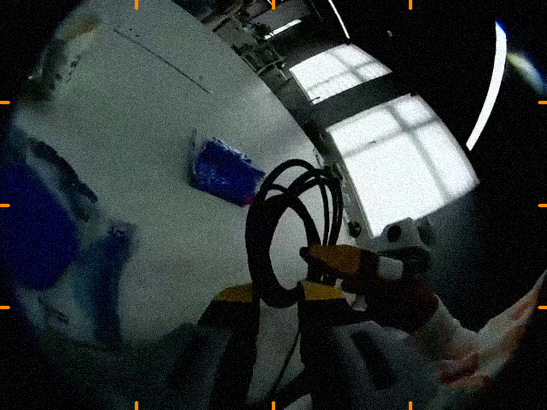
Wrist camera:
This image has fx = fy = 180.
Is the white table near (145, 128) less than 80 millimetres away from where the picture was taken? no
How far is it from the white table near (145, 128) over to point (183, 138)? 64 millimetres
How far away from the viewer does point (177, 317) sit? 121 millimetres
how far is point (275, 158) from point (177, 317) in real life 455 millimetres
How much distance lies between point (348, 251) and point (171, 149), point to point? 230 millimetres
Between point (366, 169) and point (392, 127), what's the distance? 823 millimetres
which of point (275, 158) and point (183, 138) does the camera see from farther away point (275, 158)
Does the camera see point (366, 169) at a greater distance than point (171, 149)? yes
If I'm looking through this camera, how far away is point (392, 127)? 2087 millimetres
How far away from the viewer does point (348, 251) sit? 146 millimetres
